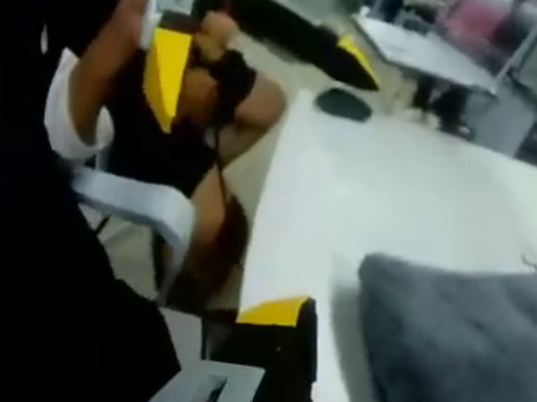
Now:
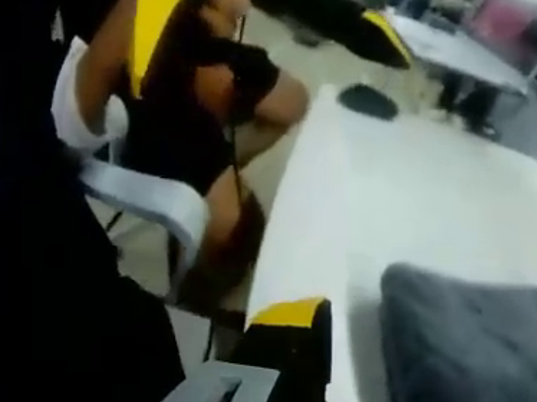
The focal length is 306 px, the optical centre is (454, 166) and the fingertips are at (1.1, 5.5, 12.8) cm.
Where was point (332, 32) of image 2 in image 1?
[311, 57]
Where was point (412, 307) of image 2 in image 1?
[389, 293]
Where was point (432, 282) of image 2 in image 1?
[406, 270]
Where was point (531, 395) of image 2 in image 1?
[499, 370]
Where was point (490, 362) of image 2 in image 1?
[459, 341]
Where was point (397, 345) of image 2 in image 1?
[375, 328]
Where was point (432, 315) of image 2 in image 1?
[407, 299]
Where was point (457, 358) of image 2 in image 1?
[430, 338]
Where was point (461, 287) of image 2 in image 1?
[433, 275]
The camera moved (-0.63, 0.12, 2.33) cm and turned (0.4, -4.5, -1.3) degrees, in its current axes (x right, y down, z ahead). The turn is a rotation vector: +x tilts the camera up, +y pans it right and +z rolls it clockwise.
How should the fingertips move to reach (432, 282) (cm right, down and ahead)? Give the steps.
Match in image 1: (406, 270)
Lens distortion: small
With the camera's turn undone = (406, 270) rotated by (-0.4, 4.5, 1.3) degrees = (428, 271)
Disparity in y = 271 − 282 = -11 px
Pixels from centre = 271 − 166 = 105 px
Depth = (focal length × move down − pixels from centre × move ahead) ÷ disparity = (306 × 0.12 − 105 × 2.33) ÷ (-11) = (36.72 − 244.65) ÷ (-11) = -207.93 ÷ (-11) = 18.9 cm
Right of the camera ≈ -1.4 cm
Down from the camera ≈ 7.5 cm
Offset = (right, down, depth) − fingertips = (-1.4, 7.5, 18.9) − (1.1, 5.5, 12.8) = (-2.5, 2.0, 6.1) cm
If I closed now, would that point be between the fingertips? no
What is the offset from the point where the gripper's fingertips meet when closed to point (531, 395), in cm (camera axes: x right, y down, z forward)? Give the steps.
Match in image 1: (499, 370)
Lens distortion: too large to triangulate
Depth by eye ≈ 14.3 cm
Right of the camera ≈ 4.7 cm
Down from the camera ≈ 13.9 cm
Offset = (right, down, depth) − fingertips = (4.7, 13.9, 14.3) − (1.1, 5.5, 12.8) = (3.6, 8.4, 1.5) cm
If I closed now, would that point be between the fingertips? no
